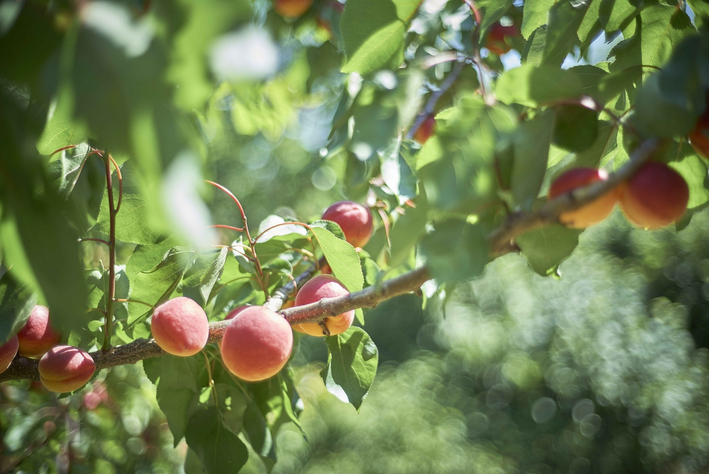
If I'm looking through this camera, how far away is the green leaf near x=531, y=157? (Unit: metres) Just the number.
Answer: 0.309
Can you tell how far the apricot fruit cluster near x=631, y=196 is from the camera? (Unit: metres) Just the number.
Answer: 0.308
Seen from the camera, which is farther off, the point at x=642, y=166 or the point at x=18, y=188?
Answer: point at x=642, y=166
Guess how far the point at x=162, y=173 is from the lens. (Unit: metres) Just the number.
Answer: 0.201
